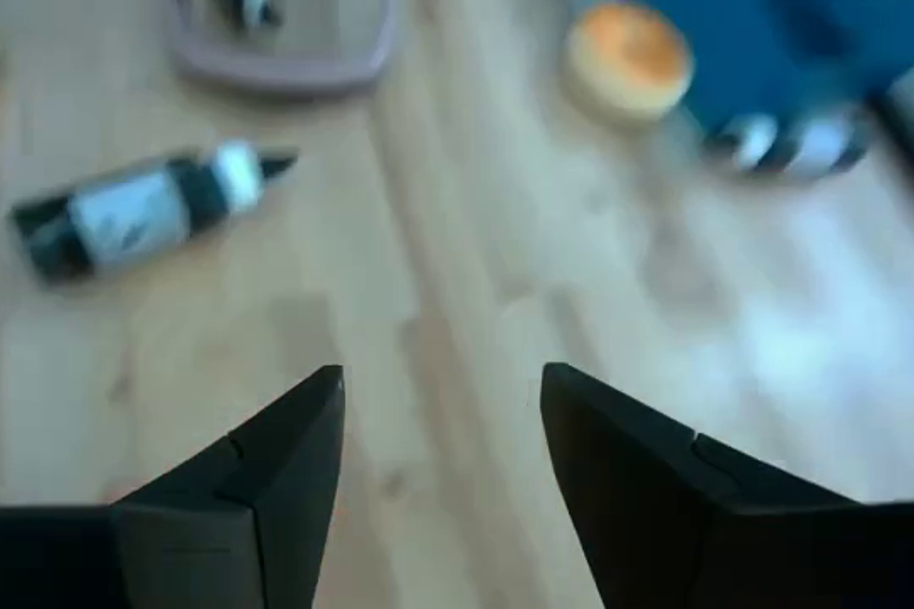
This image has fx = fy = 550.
(1) Need the left-right offset of the dark bottle near [95, 227] wrt the fingertips.
A. right by 13.1 cm
B. left by 13.1 cm
Solution: B
